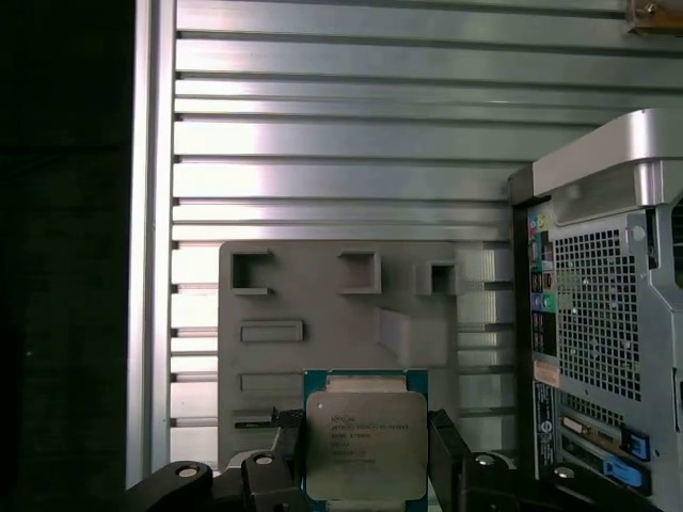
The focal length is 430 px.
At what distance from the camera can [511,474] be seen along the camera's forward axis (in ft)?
0.358

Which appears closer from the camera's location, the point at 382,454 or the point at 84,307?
the point at 382,454

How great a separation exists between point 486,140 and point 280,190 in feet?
0.678

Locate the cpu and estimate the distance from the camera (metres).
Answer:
(366, 447), 0.147 metres

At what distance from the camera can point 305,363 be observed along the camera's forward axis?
38.2 centimetres

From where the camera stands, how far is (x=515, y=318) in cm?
38.9

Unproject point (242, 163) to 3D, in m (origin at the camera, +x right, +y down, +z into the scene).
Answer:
(-0.090, -0.090, 0.395)

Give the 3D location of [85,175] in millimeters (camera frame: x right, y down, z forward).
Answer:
(-721, -241, 1194)

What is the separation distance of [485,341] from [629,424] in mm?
144

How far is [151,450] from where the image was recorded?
0.375m

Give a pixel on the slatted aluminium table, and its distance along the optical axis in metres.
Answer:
(343, 139), 0.403 metres

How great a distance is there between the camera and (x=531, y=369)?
1.264 ft

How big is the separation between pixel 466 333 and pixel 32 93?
4.543 ft

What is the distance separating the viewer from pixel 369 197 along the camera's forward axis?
1.320ft

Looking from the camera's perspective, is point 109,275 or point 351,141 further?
point 109,275

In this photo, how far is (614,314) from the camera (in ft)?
0.940

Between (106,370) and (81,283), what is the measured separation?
0.834 ft

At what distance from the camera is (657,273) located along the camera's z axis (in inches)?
10.00

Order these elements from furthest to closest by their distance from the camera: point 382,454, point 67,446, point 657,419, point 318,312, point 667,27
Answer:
point 67,446 > point 667,27 > point 318,312 > point 657,419 > point 382,454

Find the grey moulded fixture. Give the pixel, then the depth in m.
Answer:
[320,309], 0.386 m
